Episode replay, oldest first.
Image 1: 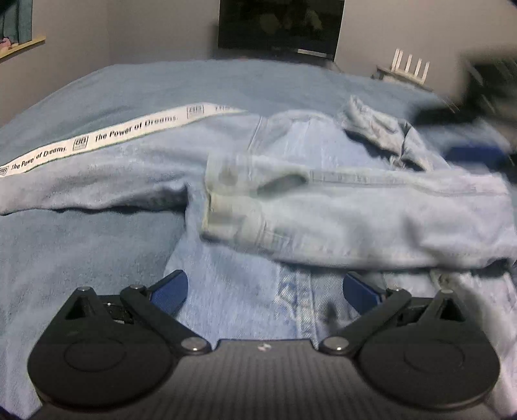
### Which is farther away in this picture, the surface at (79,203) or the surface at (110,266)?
The surface at (79,203)

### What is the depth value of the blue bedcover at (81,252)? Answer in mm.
155 millimetres

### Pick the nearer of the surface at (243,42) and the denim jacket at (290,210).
The denim jacket at (290,210)

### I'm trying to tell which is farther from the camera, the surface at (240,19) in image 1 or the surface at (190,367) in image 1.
The surface at (240,19) in image 1

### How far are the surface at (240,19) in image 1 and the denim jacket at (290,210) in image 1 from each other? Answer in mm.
1598 millimetres

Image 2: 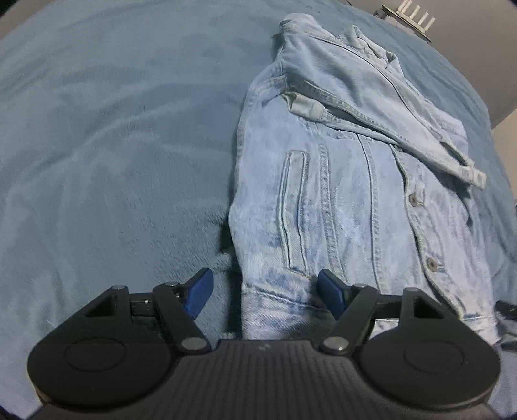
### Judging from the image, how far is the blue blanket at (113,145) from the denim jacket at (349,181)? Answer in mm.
247 millimetres

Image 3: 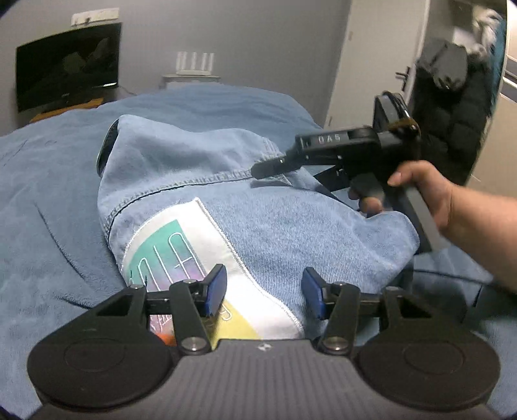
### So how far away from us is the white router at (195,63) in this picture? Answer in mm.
1507 millimetres

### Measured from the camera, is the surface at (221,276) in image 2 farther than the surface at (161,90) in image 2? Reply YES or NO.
NO

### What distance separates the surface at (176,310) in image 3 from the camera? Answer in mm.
79 millimetres

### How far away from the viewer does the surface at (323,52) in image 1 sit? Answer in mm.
1274 millimetres

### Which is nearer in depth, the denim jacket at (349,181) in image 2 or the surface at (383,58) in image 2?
The denim jacket at (349,181) in image 2

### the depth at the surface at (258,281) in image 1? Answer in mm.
172 millimetres

